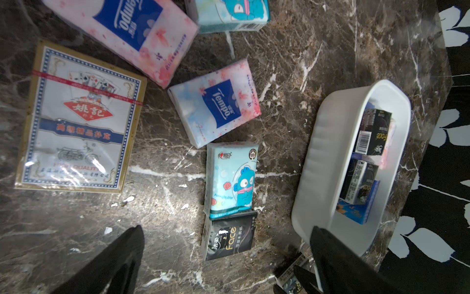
### If I want a cropped picture showing the marble at (327, 46) without the teal cartoon pack at (230, 168), should I cut from the right or left side?
Left

### If a scanner read this picture from top to bottom, which of the teal cartoon pack at (230, 168) or the marble at (327, 46) would get scanned first?
The marble

### If the picture were reflected across its vertical centre line, is the marble at (327, 46) then to the left or right of the teal cartoon pack at (230, 168)?
Left

